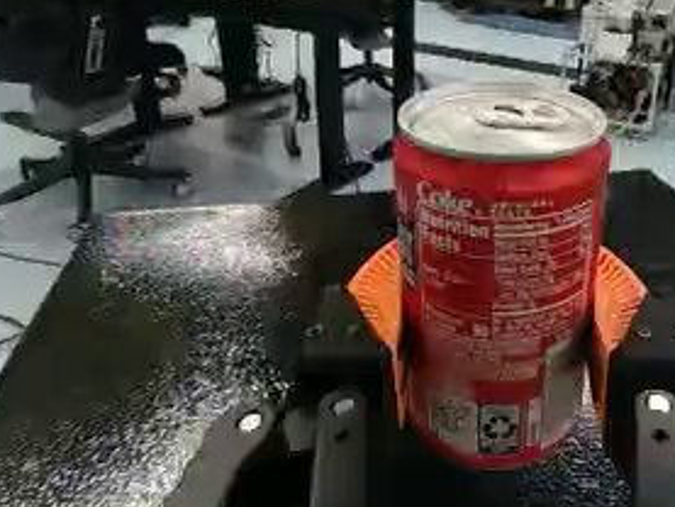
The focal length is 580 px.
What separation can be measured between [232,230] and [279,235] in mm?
35

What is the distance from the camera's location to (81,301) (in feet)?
1.339

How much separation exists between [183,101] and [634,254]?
10.506 feet

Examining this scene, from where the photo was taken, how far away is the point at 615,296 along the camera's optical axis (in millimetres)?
152

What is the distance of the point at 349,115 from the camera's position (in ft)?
10.071

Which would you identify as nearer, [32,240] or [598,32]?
[32,240]

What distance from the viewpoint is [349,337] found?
151 mm

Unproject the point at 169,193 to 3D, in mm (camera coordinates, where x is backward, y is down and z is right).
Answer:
(-2390, -234, -597)

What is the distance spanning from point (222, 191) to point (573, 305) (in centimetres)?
232.5

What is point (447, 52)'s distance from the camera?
14.102 ft

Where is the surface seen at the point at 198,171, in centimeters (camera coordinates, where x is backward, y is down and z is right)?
(-258.6, -34.4, -54.2)

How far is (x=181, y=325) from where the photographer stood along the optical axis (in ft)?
1.246

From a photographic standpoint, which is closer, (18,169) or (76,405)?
(76,405)

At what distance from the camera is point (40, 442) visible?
0.320 m

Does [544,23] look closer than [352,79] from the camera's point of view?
No

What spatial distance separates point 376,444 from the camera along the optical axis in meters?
0.135

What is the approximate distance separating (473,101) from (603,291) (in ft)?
0.214

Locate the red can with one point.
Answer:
[500, 220]
